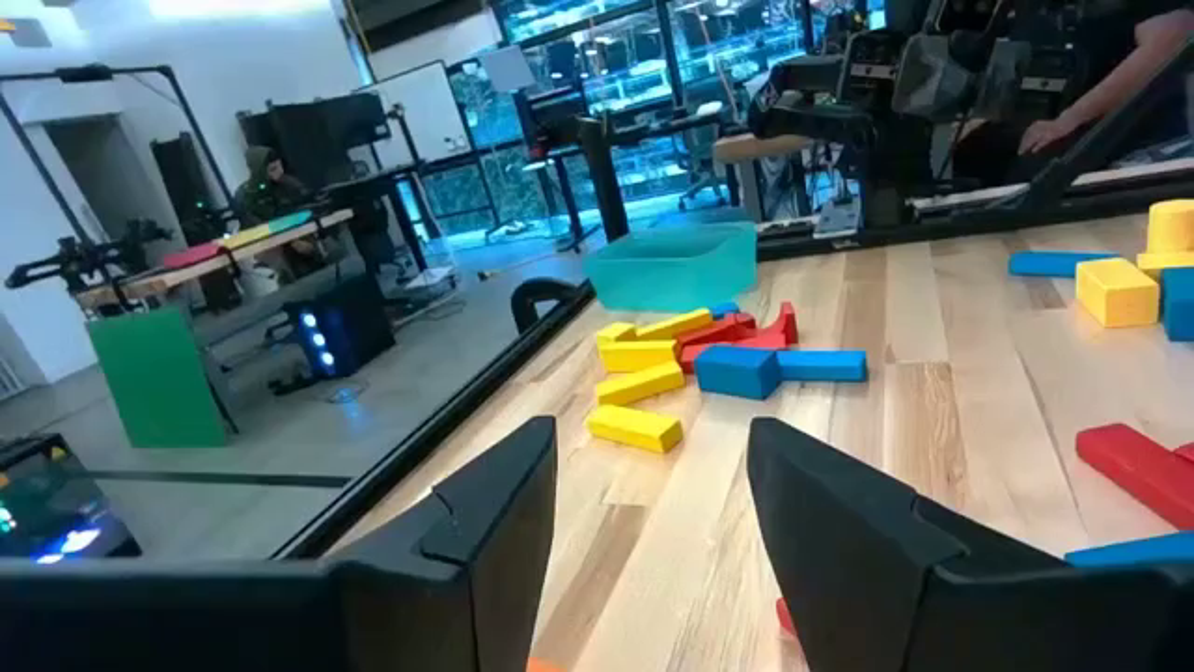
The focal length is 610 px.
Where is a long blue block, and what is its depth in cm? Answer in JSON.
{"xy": [806, 364], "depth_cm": 46.7}
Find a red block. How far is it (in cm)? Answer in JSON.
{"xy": [1133, 460], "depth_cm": 29.2}
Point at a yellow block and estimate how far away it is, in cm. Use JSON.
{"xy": [1116, 290], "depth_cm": 42.1}
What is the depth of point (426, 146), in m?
4.412
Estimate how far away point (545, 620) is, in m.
0.319
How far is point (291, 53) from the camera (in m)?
4.523
